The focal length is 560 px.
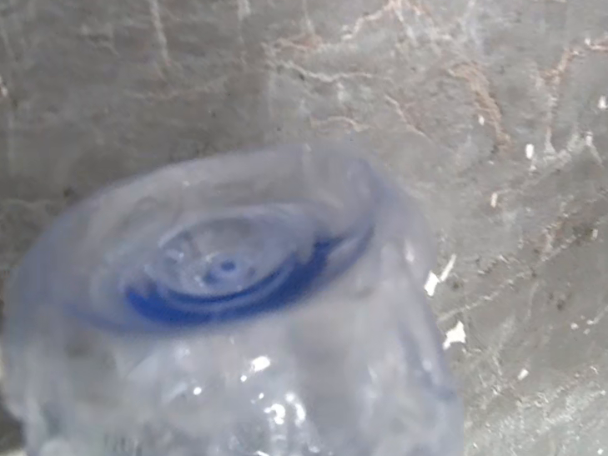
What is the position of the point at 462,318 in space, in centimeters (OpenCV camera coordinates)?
(4.4, 2.3, 15.9)

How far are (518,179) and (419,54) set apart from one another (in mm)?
53

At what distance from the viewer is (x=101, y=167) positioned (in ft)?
0.29

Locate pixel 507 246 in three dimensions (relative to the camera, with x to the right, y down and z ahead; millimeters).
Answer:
(57, 4, 159)

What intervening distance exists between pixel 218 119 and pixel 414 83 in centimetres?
4.6

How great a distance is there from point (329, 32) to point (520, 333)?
0.389ft

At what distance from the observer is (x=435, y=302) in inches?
5.86

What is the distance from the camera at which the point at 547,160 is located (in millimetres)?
155

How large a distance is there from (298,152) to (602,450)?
22.6 centimetres

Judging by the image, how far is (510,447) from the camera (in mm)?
203

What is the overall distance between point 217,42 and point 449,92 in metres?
0.06

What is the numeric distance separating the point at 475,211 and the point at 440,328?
0.104ft

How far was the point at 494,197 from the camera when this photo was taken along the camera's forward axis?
148mm

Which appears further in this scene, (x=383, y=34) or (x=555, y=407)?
(x=555, y=407)

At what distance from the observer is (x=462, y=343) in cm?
16.3

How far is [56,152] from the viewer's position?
83 millimetres

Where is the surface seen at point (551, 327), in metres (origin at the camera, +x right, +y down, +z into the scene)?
(0.082, 0.030, 0.190)

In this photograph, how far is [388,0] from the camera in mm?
107

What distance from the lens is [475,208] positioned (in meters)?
0.14
